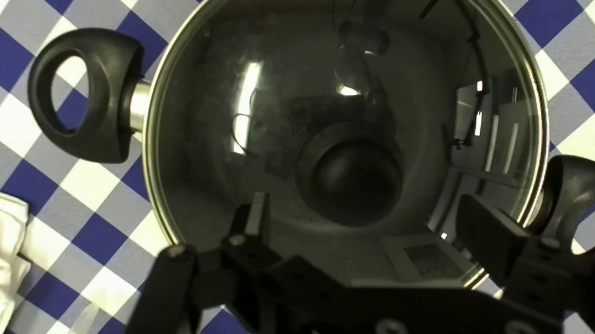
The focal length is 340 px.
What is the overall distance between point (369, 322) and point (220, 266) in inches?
2.15

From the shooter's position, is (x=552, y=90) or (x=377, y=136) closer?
(x=377, y=136)

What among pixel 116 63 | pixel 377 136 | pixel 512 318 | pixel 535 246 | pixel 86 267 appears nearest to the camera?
pixel 512 318

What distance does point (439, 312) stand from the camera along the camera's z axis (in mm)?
88

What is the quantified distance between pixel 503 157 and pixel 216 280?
0.203m

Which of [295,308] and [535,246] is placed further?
[535,246]

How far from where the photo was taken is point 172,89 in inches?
8.15

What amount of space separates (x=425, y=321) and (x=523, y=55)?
0.184 meters

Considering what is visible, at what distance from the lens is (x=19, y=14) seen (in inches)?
11.52

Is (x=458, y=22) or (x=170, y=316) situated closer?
(x=170, y=316)

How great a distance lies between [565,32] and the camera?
0.980ft

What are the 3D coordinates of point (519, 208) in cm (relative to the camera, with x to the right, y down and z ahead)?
(14.3, 2.6, 22.0)

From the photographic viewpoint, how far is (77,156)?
0.709ft

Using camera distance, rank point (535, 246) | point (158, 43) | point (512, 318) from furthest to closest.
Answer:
point (158, 43), point (535, 246), point (512, 318)

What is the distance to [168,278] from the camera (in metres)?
0.095

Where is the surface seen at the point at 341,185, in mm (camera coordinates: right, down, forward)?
(21, 8, 164)

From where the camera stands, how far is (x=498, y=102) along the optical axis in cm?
21.9

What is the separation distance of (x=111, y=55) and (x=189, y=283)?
0.545ft

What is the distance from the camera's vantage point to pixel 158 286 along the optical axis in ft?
0.303

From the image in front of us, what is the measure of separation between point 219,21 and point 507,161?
0.201 metres

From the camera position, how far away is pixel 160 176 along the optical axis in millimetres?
225

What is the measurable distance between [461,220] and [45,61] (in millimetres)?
237

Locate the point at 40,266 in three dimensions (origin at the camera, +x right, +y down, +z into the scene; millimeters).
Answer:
(-268, 103, 356)
